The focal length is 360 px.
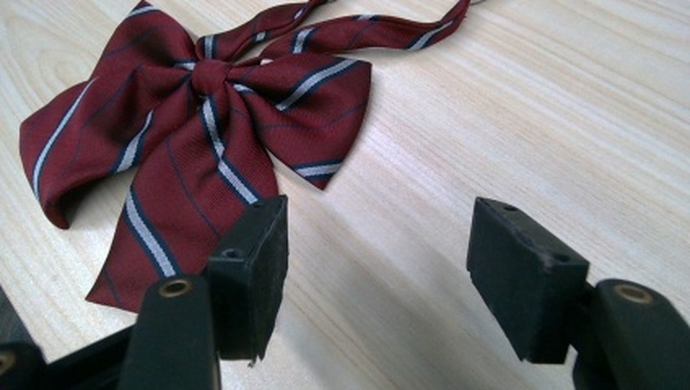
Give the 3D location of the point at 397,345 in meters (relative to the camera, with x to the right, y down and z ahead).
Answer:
(0.017, 0.049, 0.115)

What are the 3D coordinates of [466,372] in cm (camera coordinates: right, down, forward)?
(3.8, 5.6, 11.1)

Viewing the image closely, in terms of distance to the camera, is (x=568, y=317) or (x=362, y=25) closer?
(x=568, y=317)

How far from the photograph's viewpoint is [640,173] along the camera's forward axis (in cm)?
12.9

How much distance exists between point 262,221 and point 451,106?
101 millimetres

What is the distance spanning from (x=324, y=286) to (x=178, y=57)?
115mm

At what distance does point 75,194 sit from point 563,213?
0.633ft

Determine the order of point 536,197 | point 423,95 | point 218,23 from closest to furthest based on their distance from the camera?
point 536,197 → point 423,95 → point 218,23

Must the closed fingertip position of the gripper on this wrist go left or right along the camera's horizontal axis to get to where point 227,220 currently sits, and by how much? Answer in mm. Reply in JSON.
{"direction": "left", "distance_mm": 53}

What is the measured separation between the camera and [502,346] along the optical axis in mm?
113

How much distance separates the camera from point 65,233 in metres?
0.142

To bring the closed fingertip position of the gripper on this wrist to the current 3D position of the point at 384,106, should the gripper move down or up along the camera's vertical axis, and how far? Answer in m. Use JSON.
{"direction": "up", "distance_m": 0.044}

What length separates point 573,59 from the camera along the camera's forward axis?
15.0 cm

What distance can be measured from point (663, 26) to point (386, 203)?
0.473 ft

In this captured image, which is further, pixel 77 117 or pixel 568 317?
pixel 77 117

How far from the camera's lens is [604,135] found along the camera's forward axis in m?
0.136

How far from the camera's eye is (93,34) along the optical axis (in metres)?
0.180

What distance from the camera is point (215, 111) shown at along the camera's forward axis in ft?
0.473

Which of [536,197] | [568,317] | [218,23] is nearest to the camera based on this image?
[568,317]

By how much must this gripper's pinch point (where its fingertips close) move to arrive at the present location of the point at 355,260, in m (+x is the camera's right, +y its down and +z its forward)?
(-0.005, 0.017, 0.015)

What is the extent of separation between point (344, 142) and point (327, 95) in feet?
0.066

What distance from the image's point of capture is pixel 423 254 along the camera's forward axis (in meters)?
0.126

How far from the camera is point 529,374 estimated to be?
0.109m

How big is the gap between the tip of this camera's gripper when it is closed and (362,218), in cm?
2.0

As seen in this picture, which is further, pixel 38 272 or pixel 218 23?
pixel 218 23

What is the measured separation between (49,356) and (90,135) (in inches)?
3.20

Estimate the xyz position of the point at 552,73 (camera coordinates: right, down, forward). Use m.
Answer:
(0.088, -0.051, 0.148)
